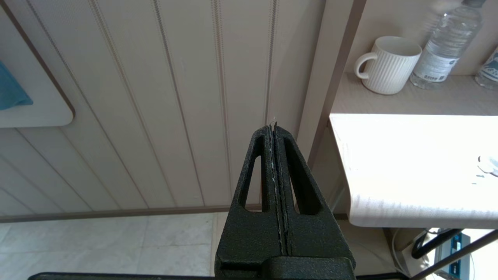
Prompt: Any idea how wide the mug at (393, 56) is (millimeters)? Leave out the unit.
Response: 98

